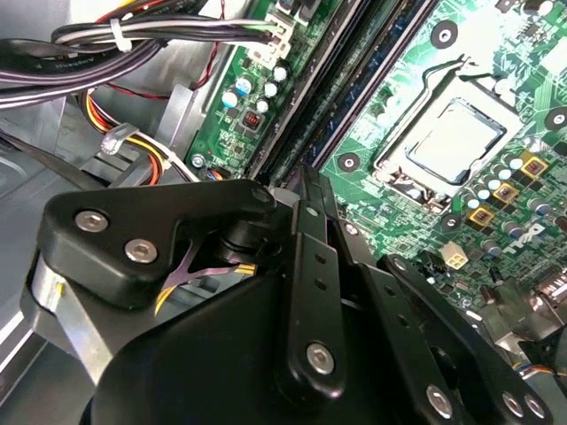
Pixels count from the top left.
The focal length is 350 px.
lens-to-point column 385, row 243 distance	0.224 meters
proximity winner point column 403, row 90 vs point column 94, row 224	point column 94, row 224
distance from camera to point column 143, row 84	0.195 meters
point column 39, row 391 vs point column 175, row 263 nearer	point column 175, row 263
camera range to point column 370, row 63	0.162 meters
